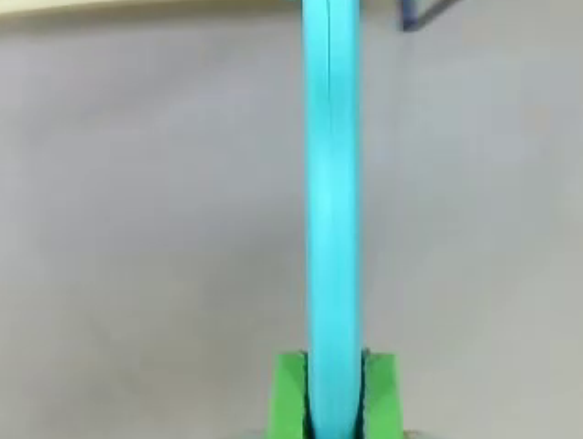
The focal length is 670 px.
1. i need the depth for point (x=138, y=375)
Around 542mm.
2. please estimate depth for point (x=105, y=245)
Point (x=105, y=245) sits about 526mm away.
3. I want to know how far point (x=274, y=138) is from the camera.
It's 517mm away.
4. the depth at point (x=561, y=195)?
About 528mm from the camera.
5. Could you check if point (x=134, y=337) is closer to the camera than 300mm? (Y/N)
N
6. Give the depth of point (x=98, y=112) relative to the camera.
Somewhere near 512mm.
